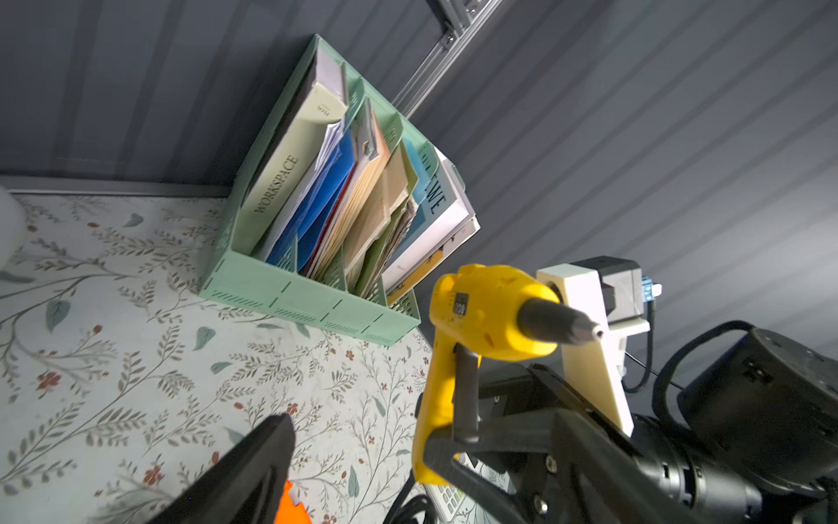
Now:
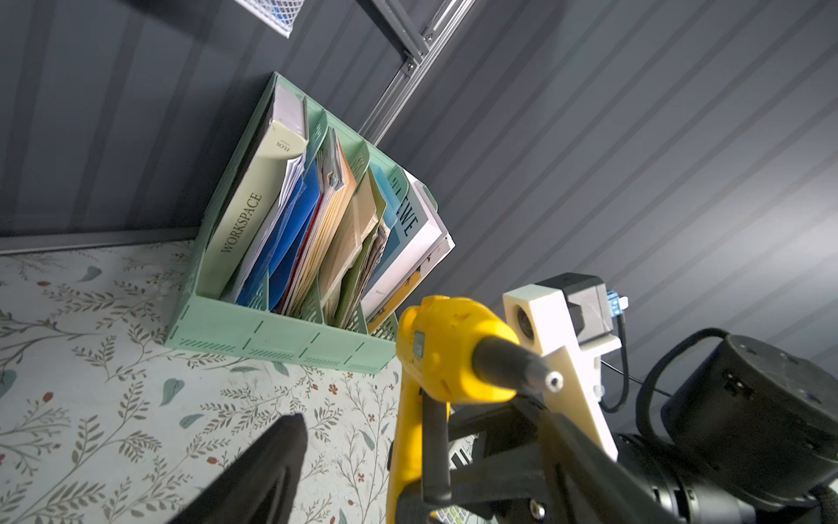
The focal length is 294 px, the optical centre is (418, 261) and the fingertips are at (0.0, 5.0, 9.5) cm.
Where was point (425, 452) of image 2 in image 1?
[456, 400]
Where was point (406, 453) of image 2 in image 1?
[436, 402]
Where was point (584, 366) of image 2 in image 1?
[610, 345]
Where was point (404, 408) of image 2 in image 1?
[437, 364]
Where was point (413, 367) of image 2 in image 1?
[452, 325]
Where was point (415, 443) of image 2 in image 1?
[446, 394]
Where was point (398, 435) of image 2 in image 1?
[429, 388]
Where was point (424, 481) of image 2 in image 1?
[455, 424]
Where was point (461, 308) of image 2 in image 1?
[507, 273]
